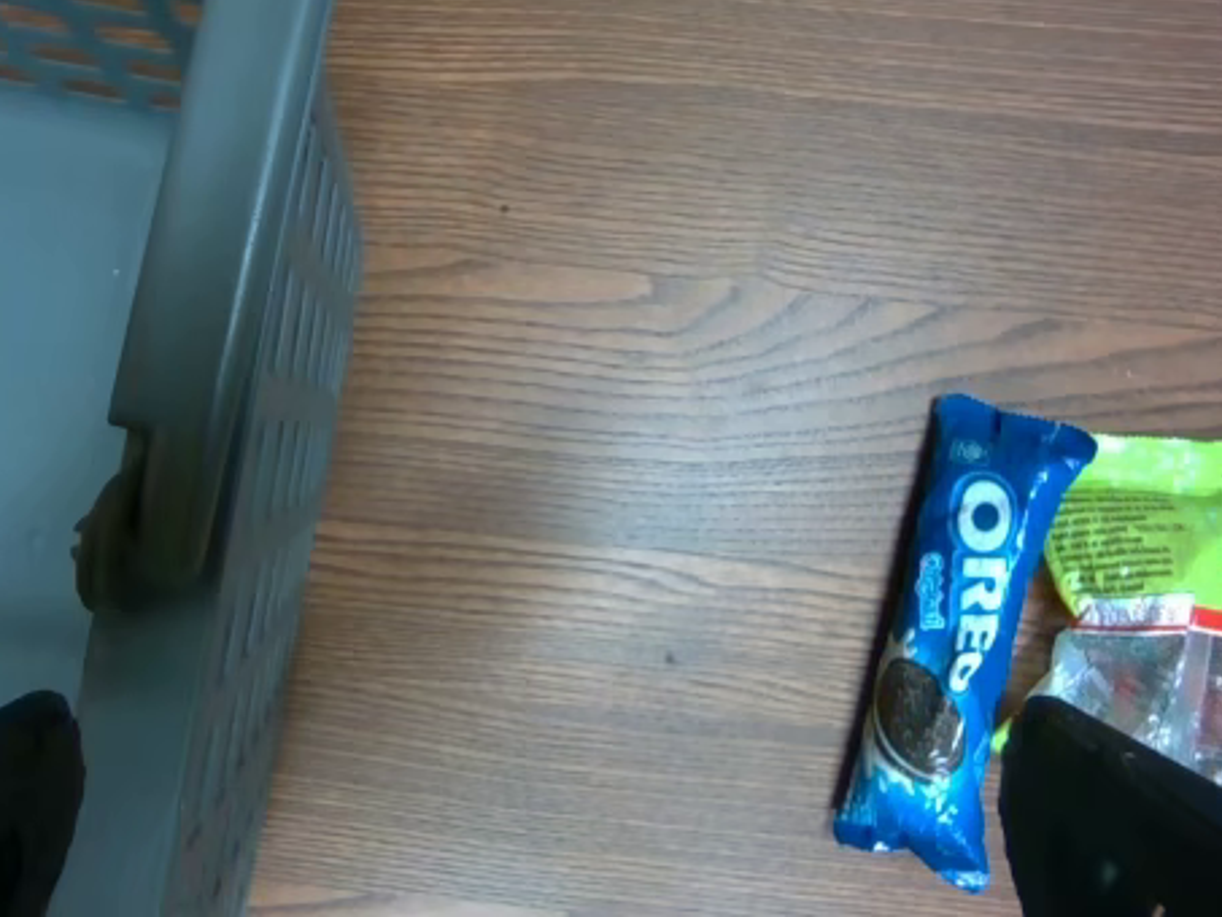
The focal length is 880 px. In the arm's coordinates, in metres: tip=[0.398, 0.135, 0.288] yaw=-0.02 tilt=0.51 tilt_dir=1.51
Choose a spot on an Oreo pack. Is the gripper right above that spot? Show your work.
Oreo pack: pixel (1007, 459)
Where the gripper would land: (514, 544)
Error right in the picture ≈ 0.205 m
Error up in the picture ≈ 0.038 m
Picture right, in the arm's axes = (cos(yaw), sin(yaw)) = (cos(-0.02), sin(-0.02)) = (1.000, -0.020)
Picture up, in the arm's axes = (-sin(yaw), cos(yaw)) = (0.020, 1.000)
Move = error right * picture right + error up * picture up = 0.205 * (1.000, -0.020) + 0.038 * (0.020, 1.000) = (0.206, 0.034) m
Target = tip + move = (0.398, 0.135) + (0.206, 0.034) = (0.604, 0.169) m
Length of the move = sqrt(0.206^2 + 0.034^2) = 0.209 m
Lined up (within 0.02 m)? 0.209 >= 0.02, so no
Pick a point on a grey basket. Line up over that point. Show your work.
Grey basket: pixel (14, 227)
Where the gripper would land: (514, 544)
Error right in the picture ≈ -0.221 m
Error up in the picture ≈ 0.137 m
Picture right, in the arm's axes = (cos(yaw), sin(yaw)) = (cos(-0.02), sin(-0.02)) = (1.000, -0.020)
Picture up, in the arm's axes = (-sin(yaw), cos(yaw)) = (0.020, 1.000)
Move = error right * picture right + error up * picture up = -0.221 * (1.000, -0.020) + 0.137 * (0.020, 1.000) = (-0.218, 0.141) m
Target = tip + move = (0.398, 0.135) + (-0.218, 0.141) = (0.180, 0.276) m
Length of the move = sqrt((-0.218)^2 + 0.141^2) = 0.260 m
Already lined up (within 0.02 m)? 0.260 >= 0.02, so no
